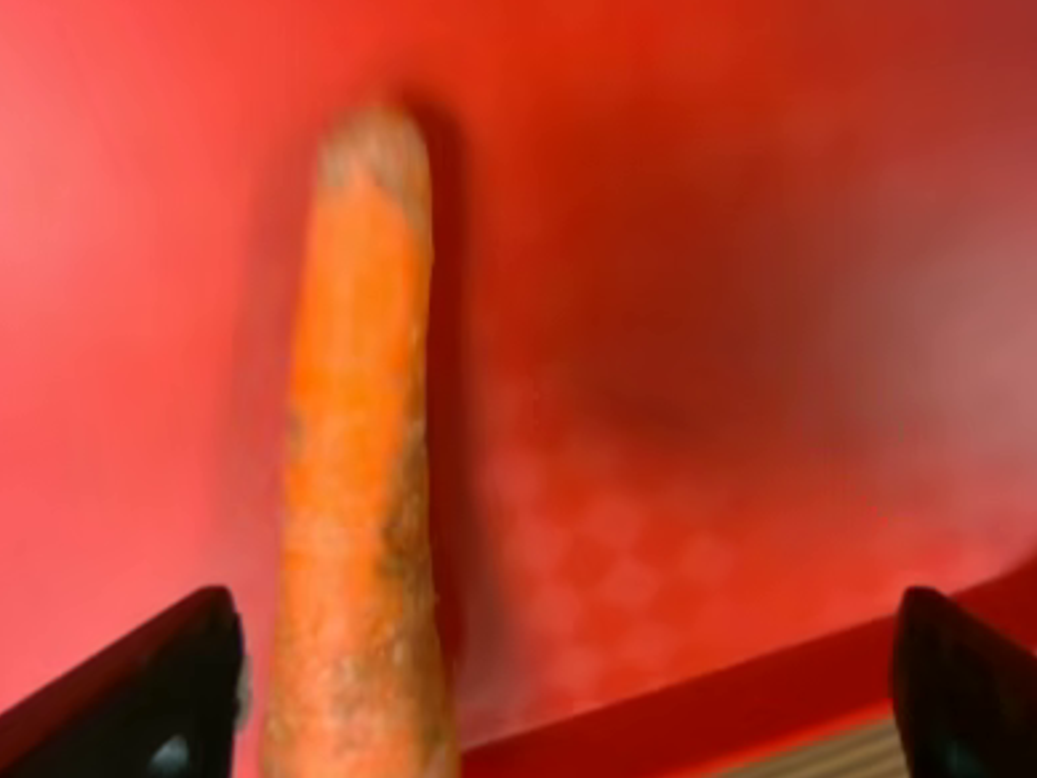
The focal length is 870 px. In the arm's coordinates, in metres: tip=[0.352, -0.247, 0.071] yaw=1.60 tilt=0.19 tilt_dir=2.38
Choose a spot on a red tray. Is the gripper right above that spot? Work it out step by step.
Red tray: at (819, 75)
Spot straight below the gripper: (514, 375)
Gap right in the picture ≈ 0.057 m
Gap up in the picture ≈ 0.056 m
Picture right, in the arm's axes = (cos(yaw), sin(yaw)) = (cos(1.60), sin(1.60)) = (-0.029, 1.000)
Picture up, in the arm's axes = (-sin(yaw), cos(yaw)) = (-1.000, -0.029)
Move = gap right × picture right + gap up × picture up = 0.057 × (-0.029, 1.000) + 0.056 × (-1.000, -0.029) = (-0.058, 0.055) m
Goal = tip + move = (0.352, -0.247) + (-0.058, 0.055) = (0.294, -0.192) m
Length of the move = √((-0.058)² + 0.055²) = 0.080 m
Lined up (within 0.02 m)? 0.080 ≥ 0.02, so no
